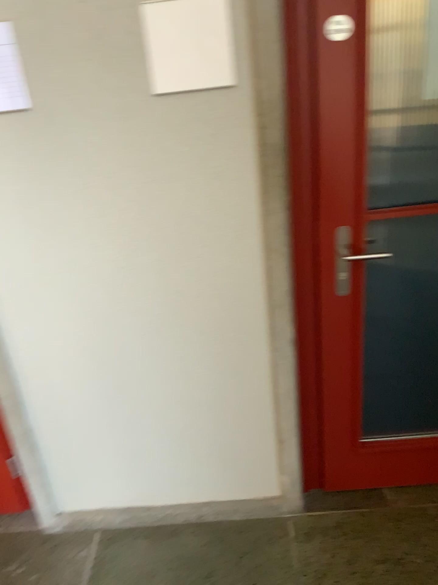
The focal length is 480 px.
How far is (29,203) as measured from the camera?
4.47 feet

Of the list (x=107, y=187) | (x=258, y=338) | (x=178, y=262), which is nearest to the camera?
(x=107, y=187)

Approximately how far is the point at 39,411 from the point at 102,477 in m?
0.36

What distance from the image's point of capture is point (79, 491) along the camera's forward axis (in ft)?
5.91

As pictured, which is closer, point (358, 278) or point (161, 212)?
point (161, 212)

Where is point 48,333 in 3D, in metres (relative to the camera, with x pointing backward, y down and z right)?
(-1.53, 0.15, -0.54)

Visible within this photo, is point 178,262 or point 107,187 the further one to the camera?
point 178,262

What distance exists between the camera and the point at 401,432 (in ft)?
5.91

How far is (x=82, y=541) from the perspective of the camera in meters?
1.80

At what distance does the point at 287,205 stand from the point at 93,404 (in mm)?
922

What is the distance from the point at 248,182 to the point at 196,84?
29 centimetres

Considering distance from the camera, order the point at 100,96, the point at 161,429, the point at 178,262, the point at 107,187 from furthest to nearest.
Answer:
the point at 161,429 > the point at 178,262 > the point at 107,187 > the point at 100,96

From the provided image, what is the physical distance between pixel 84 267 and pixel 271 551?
1.16 meters

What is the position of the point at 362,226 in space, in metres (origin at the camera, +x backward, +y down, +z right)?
(-1.45, -0.18, 0.44)

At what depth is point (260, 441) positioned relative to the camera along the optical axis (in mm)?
1718

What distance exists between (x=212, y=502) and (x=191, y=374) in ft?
1.87

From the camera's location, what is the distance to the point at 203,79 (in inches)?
48.9

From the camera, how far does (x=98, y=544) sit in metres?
1.78

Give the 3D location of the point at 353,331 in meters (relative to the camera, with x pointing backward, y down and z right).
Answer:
(-1.59, 0.15, 0.45)

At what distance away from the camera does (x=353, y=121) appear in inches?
52.0

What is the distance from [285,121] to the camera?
4.49 feet

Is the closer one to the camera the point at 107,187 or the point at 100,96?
the point at 100,96

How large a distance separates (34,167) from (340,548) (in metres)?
1.57
